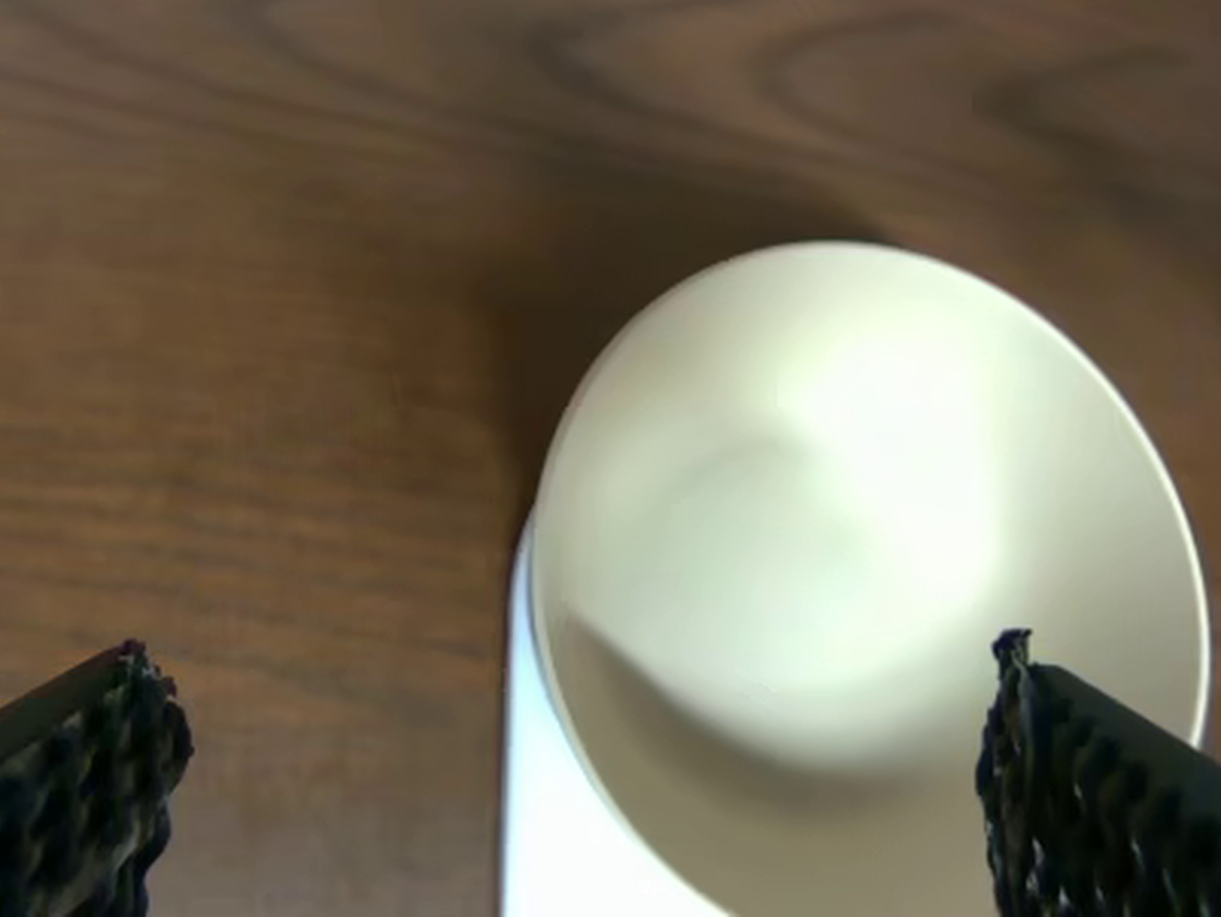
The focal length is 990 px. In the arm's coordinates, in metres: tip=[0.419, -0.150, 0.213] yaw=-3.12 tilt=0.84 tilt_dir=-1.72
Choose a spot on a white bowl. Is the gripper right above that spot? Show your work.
White bowl: pixel (858, 481)
Spot straight below the gripper: (443, 739)
Offset right in the picture ≈ 0.118 m
Offset up in the picture ≈ 0.075 m
Picture right, in the arm's axes = (cos(yaw), sin(yaw)) = (cos(-3.12), sin(-3.12)) = (-1.000, -0.022)
Picture up, in the arm's axes = (-sin(yaw), cos(yaw)) = (0.022, -1.000)
Move = offset right × picture right + offset up × picture up = 0.118 × (-1.000, -0.022) + 0.075 × (0.022, -1.000) = (-0.116, -0.078) m
New position = tip + move = (0.419, -0.150) + (-0.116, -0.078) = (0.303, -0.228) m
Length of the move = √((-0.116)² + (-0.078)²) = 0.140 m
Lined up (within 0.02 m)? 0.140 ≥ 0.02, so no
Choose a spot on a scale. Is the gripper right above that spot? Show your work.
Scale: pixel (578, 869)
Spot straight below the gripper: (443, 739)
Offset right in the picture ≈ 0.037 m
Offset up in the picture ≈ -0.034 m
Picture right, in the arm's axes = (cos(yaw), sin(yaw)) = (cos(-3.12), sin(-3.12)) = (-1.000, -0.022)
Picture up, in the arm's axes = (-sin(yaw), cos(yaw)) = (0.022, -1.000)
Move = offset right × picture right + offset up × picture up = 0.037 × (-1.000, -0.022) + (-0.034) × (0.022, -1.000) = (-0.038, 0.033) m
New position = tip + move = (0.419, -0.150) + (-0.038, 0.033) = (0.381, -0.117) m
Length of the move = √((-0.038)² + 0.033²) = 0.050 m
Lined up (within 0.02 m)? 0.050 ≥ 0.02, so no
